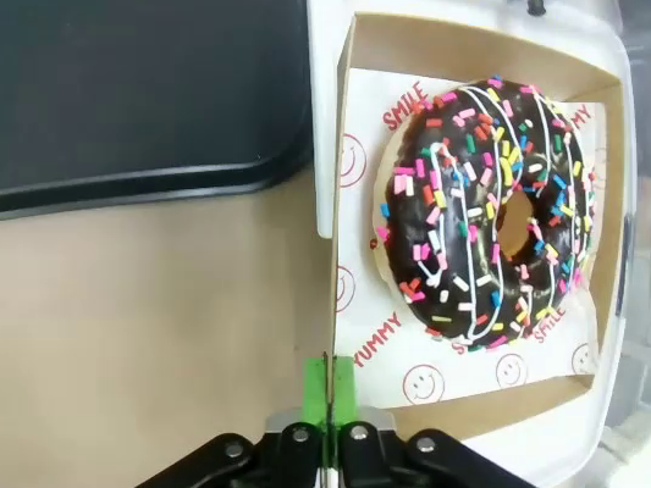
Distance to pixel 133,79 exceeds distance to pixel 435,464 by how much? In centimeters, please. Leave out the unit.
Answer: 12.1
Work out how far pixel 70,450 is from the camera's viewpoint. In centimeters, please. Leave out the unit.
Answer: 22.4
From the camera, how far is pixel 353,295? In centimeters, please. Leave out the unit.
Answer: 18.7
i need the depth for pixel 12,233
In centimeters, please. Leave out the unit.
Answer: 19.9
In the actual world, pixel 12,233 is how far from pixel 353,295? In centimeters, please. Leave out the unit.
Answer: 18.3
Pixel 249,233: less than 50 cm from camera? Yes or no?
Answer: Yes.
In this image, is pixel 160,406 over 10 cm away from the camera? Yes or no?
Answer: Yes.
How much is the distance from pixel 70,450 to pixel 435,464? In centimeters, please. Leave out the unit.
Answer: 24.2
